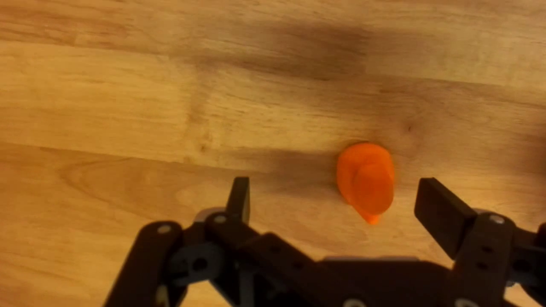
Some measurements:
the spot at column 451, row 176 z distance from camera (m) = 0.211
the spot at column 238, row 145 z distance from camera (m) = 0.221
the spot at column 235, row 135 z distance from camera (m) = 0.219
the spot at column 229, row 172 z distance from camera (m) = 0.230
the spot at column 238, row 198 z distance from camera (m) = 0.132
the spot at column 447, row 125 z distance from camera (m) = 0.199
